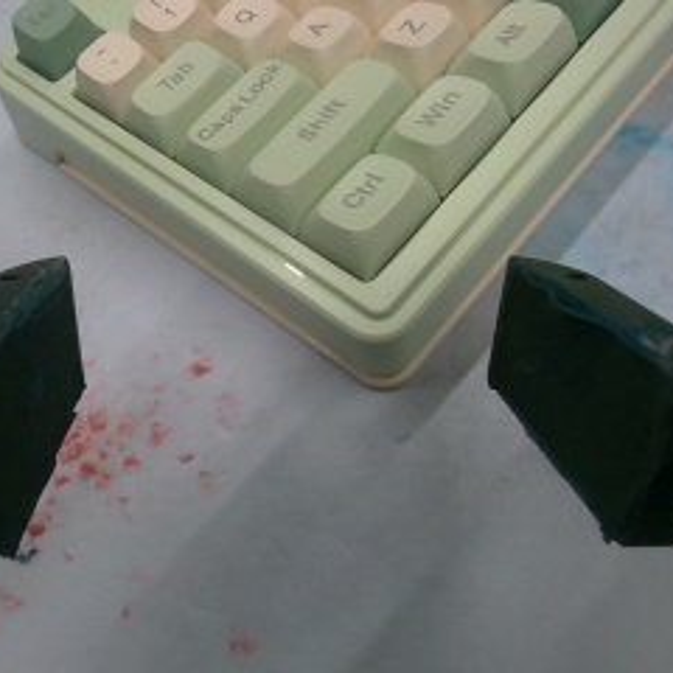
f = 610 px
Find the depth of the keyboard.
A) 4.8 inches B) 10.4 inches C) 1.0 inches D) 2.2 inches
A
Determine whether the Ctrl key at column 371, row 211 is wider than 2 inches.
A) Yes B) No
B
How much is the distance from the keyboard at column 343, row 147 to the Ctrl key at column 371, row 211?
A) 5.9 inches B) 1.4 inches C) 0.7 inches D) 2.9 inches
C
